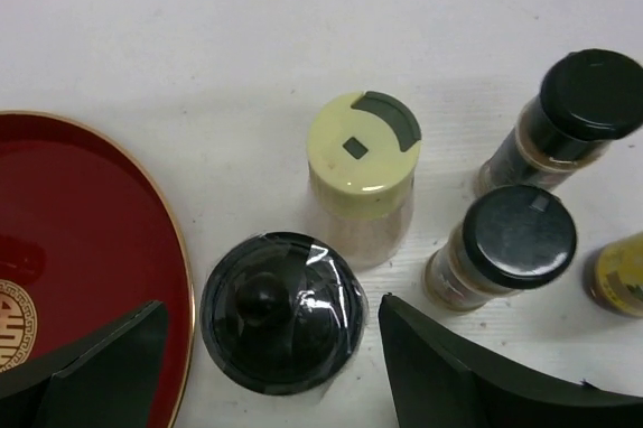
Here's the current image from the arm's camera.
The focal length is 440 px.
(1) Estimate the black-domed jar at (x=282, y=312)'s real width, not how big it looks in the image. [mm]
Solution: 63 mm.
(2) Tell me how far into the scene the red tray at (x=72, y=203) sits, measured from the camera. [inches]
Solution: 12.1 in.
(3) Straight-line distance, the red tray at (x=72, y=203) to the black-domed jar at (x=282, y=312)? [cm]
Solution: 23.0 cm.
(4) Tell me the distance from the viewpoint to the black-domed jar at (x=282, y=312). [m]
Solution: 0.140 m.
